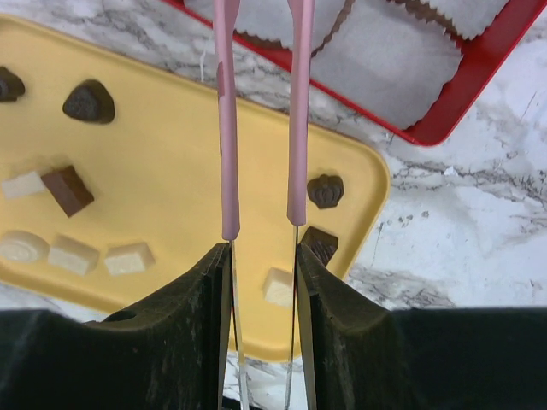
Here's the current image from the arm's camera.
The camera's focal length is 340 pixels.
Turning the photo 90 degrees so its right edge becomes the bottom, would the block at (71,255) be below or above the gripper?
Above

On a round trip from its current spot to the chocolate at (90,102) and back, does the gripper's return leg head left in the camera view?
No

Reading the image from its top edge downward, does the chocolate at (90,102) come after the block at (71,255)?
No

